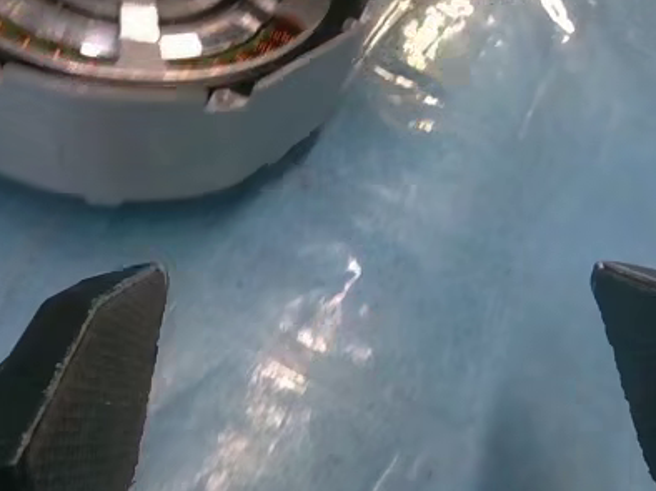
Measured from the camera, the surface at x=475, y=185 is 152 mm away.
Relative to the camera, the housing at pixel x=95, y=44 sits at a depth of 106 mm.
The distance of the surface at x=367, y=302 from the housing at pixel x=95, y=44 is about 66 mm.
